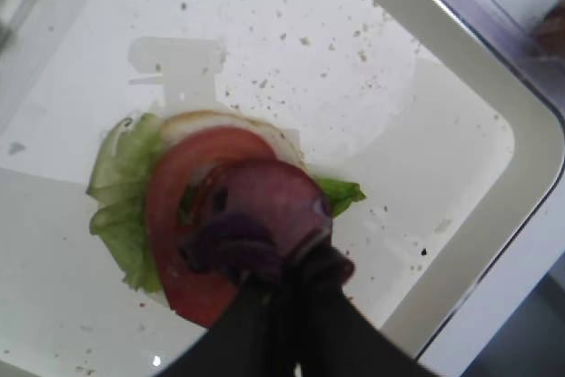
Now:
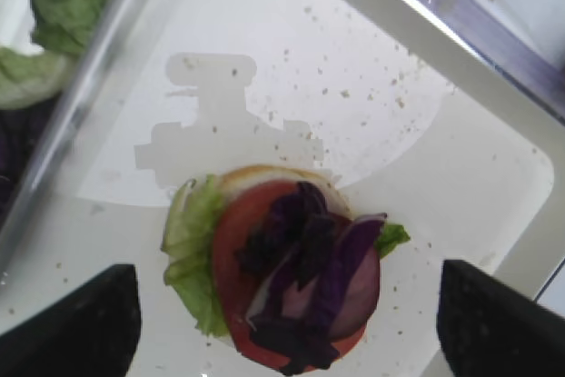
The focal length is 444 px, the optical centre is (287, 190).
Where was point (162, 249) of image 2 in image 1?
[88, 192]
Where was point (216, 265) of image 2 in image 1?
[151, 213]
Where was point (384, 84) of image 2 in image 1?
[347, 35]
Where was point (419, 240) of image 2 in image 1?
[375, 202]
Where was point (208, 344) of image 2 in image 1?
[141, 305]
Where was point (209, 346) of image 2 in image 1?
[142, 307]
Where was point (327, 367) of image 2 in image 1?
moved
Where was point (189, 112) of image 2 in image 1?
[130, 44]
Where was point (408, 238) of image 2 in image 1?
[363, 196]
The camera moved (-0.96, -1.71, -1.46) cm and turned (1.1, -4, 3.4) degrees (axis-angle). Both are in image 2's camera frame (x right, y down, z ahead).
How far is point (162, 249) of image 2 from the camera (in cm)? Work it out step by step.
Match in image 1: (88, 192)
Lens distortion: small
With the camera's turn undone = (88, 192) rotated by (-1.1, 4, -3.4) degrees = (125, 211)
Disparity in y = 211 - 249 = -38 px
Pixels from centre = 211 - 190 = 21 px
Depth = (focal length · move down - pixels from centre · move ahead) / disparity = (444 · (-1.71) - 21 · (-1.46)) / (-38) = (-759.24 - (-30.66)) / (-38) = -728.58 / (-38) = 19.2 cm
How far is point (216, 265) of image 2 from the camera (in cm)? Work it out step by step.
Match in image 1: (151, 213)
Lens distortion: small
With the camera's turn undone = (151, 213) rotated by (-1.1, 4, -3.4) degrees = (186, 228)
Disparity in y = 228 - 265 = -37 px
Pixels from centre = 228 - 190 = 38 px
Depth = (focal length · move down - pixels from centre · move ahead) / disparity = (444 · (-1.71) - 38 · (-1.46)) / (-37) = (-759.24 - (-55.48)) / (-37) = -703.76 / (-37) = 19.0 cm
